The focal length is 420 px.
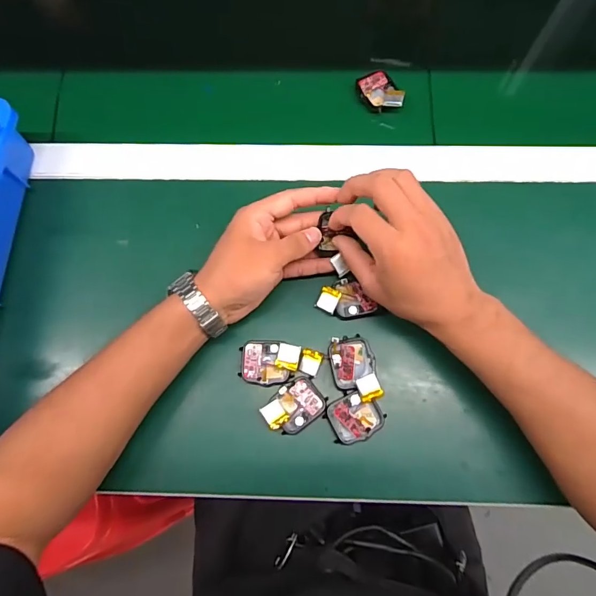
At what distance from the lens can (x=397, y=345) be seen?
1.270 feet

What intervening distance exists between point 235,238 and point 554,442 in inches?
11.38

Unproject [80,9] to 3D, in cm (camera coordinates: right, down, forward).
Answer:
(-55.4, -73.3, 107.7)

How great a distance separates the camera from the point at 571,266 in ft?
1.35

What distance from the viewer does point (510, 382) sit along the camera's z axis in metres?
0.32

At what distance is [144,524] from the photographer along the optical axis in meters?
0.77

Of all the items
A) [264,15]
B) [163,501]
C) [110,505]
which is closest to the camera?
[110,505]

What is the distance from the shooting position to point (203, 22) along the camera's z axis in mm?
1128

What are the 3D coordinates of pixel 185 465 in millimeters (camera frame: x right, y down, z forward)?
(-97, 145, 366)

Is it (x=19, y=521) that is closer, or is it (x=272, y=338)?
(x=19, y=521)

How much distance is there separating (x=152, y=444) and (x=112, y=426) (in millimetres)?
50

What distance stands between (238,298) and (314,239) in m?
0.09

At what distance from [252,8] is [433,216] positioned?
3.496 feet

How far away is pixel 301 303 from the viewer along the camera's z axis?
1.286 ft

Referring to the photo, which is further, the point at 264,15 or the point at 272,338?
the point at 264,15

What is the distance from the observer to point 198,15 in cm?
111.5

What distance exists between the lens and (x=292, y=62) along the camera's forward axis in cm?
117.6

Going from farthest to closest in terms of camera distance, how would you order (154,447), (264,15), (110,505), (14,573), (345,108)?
1. (264,15)
2. (110,505)
3. (345,108)
4. (154,447)
5. (14,573)

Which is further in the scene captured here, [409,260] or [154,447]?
[154,447]

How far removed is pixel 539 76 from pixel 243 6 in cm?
74.0

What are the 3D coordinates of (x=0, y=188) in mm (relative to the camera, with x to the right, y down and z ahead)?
(-268, -99, 380)

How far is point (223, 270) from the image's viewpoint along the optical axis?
1.097ft

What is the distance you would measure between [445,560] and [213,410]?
300mm
